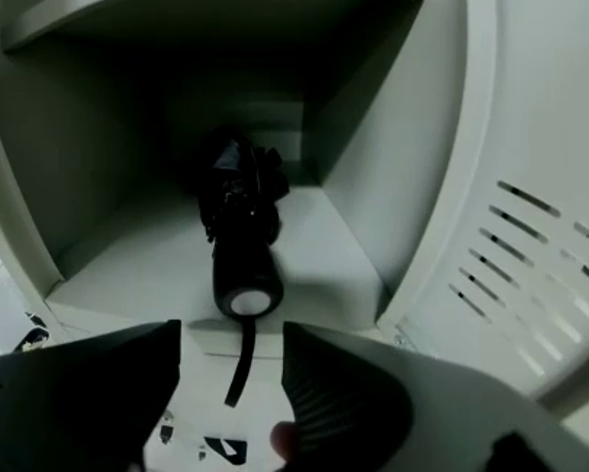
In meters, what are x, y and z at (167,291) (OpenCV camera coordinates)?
(-0.087, 0.041, 0.135)

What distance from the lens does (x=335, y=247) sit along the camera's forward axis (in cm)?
21.1

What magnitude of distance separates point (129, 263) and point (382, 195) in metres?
0.216

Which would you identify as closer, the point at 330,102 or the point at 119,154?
the point at 119,154

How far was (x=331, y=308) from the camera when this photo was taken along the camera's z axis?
0.490 feet

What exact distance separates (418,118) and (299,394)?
16.0cm

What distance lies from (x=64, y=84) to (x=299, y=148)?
0.423 meters

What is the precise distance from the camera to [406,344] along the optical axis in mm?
123

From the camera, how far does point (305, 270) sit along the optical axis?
0.178m

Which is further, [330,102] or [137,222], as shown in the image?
[330,102]

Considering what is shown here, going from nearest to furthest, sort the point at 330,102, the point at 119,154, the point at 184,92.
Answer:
1. the point at 119,154
2. the point at 330,102
3. the point at 184,92

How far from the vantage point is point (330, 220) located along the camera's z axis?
0.255 metres

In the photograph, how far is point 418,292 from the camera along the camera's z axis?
0.116m

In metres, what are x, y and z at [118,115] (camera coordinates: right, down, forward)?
(-0.221, -0.159, 0.197)

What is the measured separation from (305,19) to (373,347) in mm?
250

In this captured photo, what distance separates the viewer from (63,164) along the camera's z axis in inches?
4.70

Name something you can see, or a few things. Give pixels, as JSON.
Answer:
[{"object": "locker door", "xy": [546, 236]}, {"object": "umbrella", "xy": [245, 236]}]

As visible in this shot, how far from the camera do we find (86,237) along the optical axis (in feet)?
0.525
